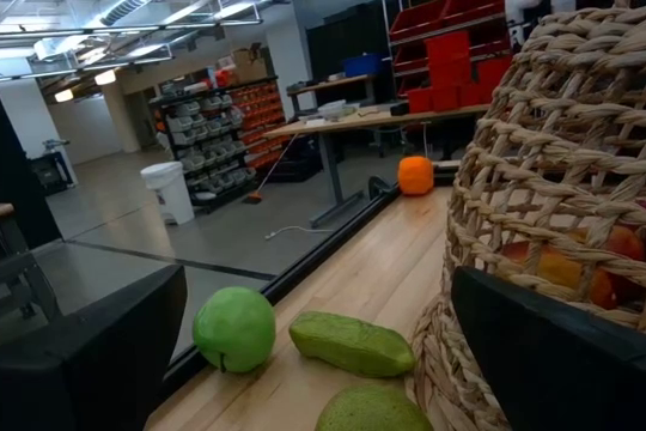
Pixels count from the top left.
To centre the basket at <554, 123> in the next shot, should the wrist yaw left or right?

right

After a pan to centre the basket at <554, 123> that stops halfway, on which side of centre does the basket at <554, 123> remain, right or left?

right

